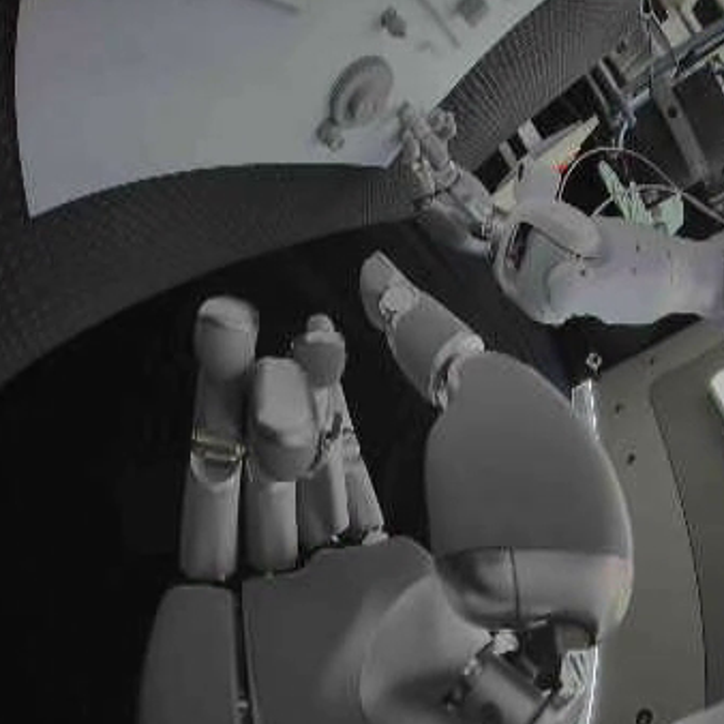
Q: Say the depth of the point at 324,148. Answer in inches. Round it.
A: 10 in
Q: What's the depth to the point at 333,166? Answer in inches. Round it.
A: 12 in
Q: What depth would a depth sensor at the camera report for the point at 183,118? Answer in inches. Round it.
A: 5 in
